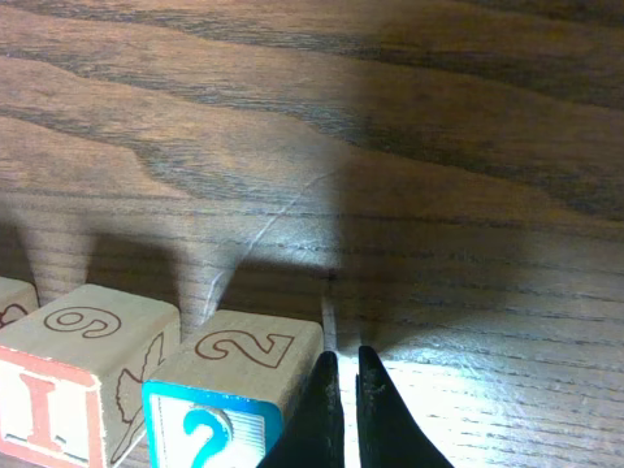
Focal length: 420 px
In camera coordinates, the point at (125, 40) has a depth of 9.6 cm.
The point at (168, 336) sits 10.9 cm from the camera.
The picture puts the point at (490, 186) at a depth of 8.4 cm.
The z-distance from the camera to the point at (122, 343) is 9.6 cm.
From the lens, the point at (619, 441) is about 9.2 cm away.
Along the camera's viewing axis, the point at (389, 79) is 8.3 cm out.
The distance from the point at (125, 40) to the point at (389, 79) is 6.0 cm.
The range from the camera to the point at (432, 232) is 9.0 cm.
